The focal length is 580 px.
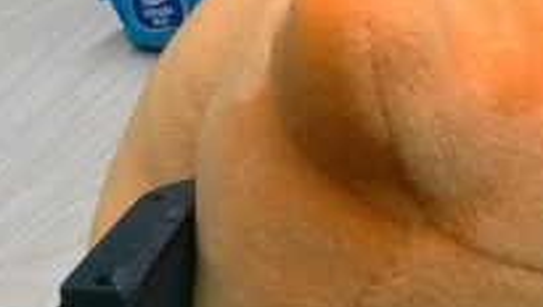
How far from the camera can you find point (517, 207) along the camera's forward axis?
0.061m

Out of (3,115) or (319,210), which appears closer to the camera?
(319,210)

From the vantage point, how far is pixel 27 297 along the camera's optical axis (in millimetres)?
205

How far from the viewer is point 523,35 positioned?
0.064 m

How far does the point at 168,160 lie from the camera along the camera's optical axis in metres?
0.096

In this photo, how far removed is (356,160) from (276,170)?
0.034ft

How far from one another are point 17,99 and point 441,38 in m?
0.289

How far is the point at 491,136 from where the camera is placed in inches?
2.34

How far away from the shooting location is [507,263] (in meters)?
0.061

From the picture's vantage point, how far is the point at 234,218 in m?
0.071

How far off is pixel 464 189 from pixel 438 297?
1.2 centimetres

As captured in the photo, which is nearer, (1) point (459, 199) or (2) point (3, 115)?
(1) point (459, 199)

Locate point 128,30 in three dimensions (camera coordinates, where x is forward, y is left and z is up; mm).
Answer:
(326, 76, 66)

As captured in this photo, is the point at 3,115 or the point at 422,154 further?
the point at 3,115

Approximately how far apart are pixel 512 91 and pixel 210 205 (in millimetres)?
39

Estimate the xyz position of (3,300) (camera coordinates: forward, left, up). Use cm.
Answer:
(20.6, 9.1, -5.1)

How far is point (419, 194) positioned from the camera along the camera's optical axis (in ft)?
0.198

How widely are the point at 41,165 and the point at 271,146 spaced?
8.62 inches

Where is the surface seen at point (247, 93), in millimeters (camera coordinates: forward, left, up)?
(72, 3, 7)

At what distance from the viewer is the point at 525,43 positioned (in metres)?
0.064

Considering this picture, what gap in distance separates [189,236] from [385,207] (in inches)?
1.18
